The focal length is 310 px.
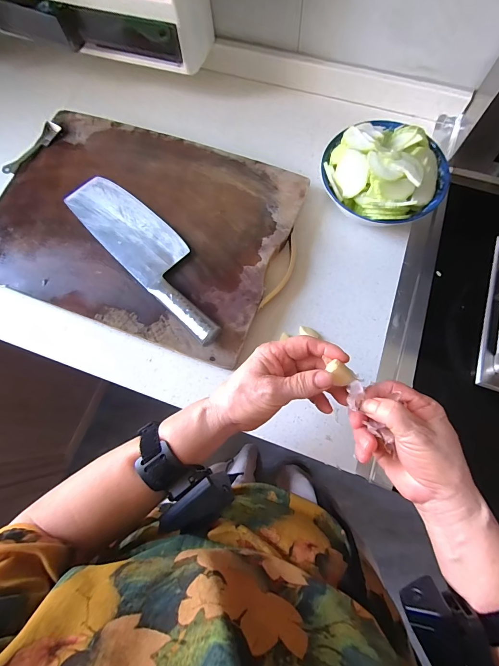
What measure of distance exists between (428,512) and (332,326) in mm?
240

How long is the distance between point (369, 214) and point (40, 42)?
66.2 cm

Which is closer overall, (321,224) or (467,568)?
(467,568)

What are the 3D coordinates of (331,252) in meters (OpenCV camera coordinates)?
(0.124, -0.121, 0.471)

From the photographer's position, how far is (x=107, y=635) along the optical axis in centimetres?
16.4

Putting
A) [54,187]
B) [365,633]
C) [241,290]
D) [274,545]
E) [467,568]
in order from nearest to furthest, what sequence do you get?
[365,633]
[467,568]
[274,545]
[241,290]
[54,187]

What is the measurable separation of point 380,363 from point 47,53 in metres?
0.792

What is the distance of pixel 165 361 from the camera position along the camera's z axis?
0.434 metres

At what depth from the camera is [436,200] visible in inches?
17.04

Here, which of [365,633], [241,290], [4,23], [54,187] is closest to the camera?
[365,633]

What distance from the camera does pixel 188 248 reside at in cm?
42.8

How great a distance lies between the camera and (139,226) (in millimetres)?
438

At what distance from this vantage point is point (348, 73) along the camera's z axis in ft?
1.710

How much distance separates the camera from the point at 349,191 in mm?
438

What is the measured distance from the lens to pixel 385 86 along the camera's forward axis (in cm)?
52.2

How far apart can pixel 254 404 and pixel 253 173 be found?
1.182ft

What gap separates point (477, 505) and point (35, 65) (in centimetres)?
95.5

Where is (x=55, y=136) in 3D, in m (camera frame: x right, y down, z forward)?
(-0.309, -0.311, 0.493)

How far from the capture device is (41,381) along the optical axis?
0.793 metres

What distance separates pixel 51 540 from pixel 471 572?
1.081ft

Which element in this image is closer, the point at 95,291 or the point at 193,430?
the point at 193,430

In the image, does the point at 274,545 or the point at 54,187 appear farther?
the point at 54,187

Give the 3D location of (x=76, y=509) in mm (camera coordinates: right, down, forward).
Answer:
(-148, 151, 265)
